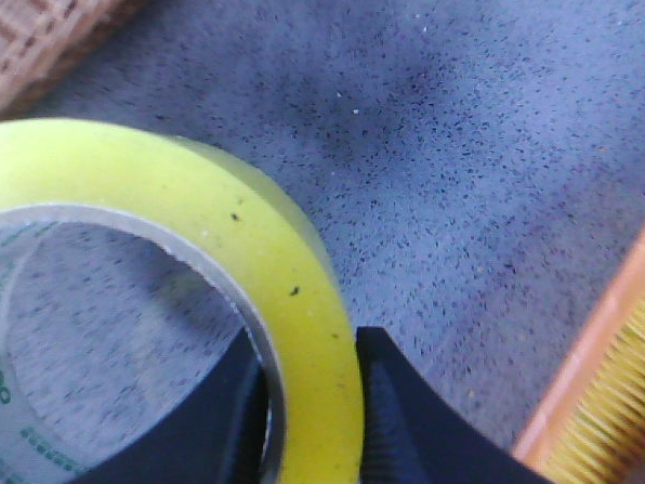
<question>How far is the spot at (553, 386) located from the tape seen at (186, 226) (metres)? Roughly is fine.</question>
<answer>Approx. 0.16 metres.</answer>
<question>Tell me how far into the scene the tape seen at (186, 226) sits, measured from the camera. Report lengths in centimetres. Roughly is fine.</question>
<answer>Approx. 9 centimetres.</answer>
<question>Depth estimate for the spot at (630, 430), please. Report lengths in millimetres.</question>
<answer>Approx. 235 millimetres.</answer>
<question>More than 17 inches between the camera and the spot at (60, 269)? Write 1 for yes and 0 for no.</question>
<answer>0</answer>
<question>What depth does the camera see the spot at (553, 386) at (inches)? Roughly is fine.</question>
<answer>Approx. 8 inches.</answer>
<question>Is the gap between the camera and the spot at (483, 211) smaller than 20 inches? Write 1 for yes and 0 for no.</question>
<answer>1</answer>
